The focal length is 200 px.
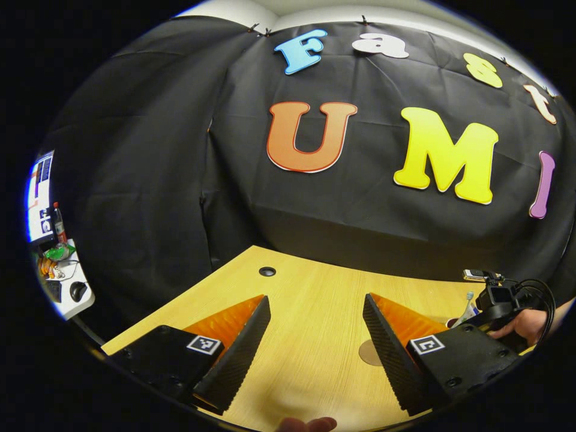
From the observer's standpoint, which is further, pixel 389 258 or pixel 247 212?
pixel 247 212

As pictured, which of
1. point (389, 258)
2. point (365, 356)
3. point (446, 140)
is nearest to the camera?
point (365, 356)

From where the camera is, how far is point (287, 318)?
0.389 meters

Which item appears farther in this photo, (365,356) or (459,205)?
(459,205)

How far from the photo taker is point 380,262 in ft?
1.845

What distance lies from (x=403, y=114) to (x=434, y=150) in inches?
5.87

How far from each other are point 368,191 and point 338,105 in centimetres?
31.9

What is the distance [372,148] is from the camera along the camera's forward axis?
47.7 cm

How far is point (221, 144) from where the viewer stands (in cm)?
64.0

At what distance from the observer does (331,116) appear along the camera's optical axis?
1.641 feet

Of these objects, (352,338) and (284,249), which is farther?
(284,249)

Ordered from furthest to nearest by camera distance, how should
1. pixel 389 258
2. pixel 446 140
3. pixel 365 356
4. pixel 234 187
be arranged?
pixel 234 187, pixel 389 258, pixel 446 140, pixel 365 356

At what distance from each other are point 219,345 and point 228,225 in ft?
2.334

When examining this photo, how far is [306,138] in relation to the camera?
1.794ft

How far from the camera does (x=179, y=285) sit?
0.700 m

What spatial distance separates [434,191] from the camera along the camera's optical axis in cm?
42.9

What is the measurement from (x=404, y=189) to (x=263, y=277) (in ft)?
1.656

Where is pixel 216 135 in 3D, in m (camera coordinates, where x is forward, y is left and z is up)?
(0.634, 0.282, 0.340)

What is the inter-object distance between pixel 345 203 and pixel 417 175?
0.767ft

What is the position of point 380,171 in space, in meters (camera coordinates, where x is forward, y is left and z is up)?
(0.485, -0.255, 0.148)

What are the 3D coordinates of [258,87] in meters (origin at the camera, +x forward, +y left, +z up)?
(0.555, 0.136, 0.533)

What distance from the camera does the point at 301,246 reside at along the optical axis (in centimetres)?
65.3

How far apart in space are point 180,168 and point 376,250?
74.3 cm
